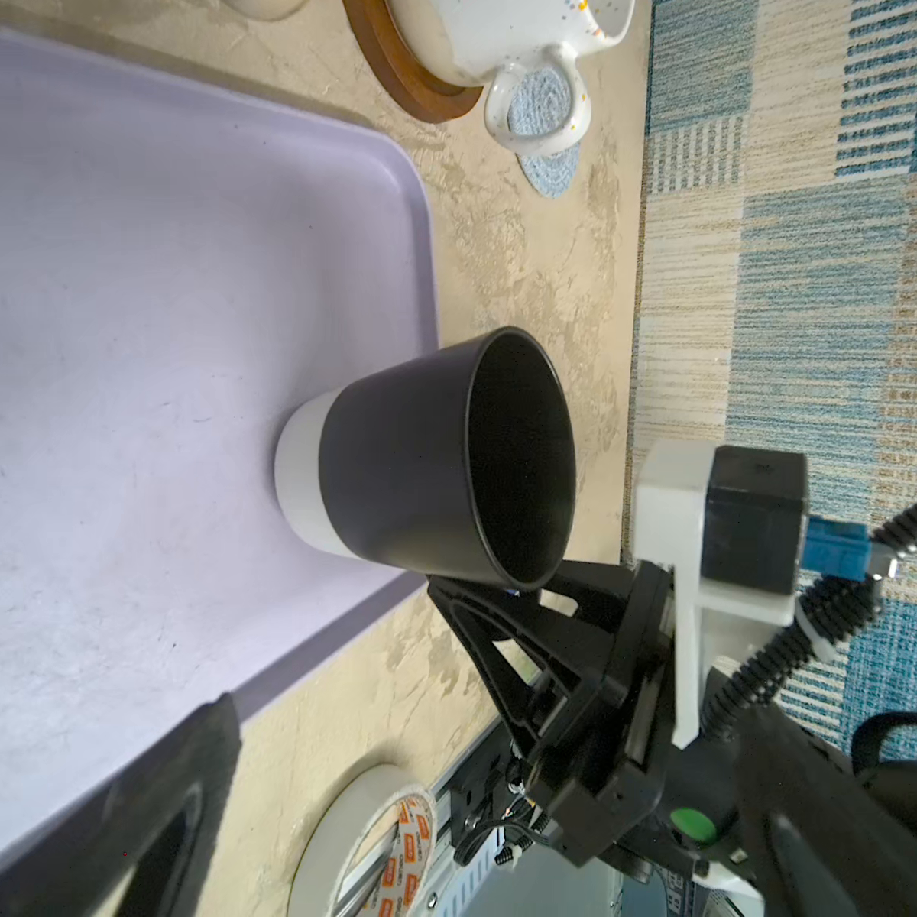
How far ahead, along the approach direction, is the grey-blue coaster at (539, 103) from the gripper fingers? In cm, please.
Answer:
The grey-blue coaster at (539, 103): 36.7 cm.
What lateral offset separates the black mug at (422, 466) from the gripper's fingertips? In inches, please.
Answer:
Looks like 0.7 in left.
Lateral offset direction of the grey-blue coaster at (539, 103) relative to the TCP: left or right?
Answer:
That's right.
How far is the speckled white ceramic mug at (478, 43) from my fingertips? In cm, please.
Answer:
Approximately 25.6 cm.
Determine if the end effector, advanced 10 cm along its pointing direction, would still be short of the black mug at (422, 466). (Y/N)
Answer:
N
